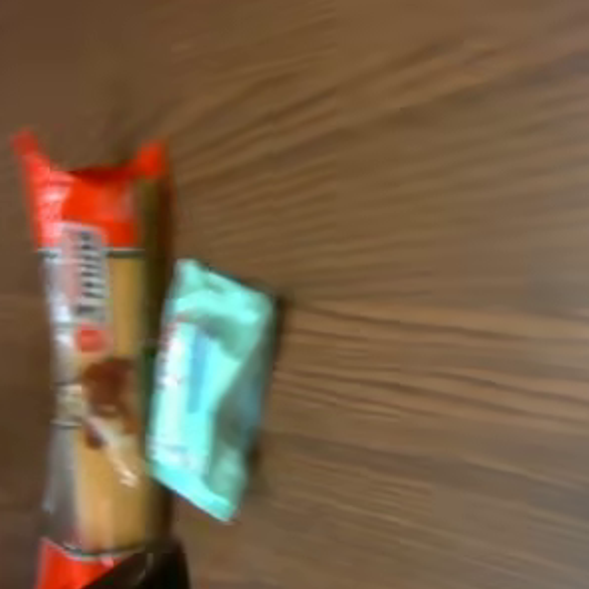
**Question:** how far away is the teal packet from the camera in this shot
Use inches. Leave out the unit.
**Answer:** 14

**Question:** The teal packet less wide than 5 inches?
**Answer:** Yes.

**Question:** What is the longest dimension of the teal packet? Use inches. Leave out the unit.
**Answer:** 5

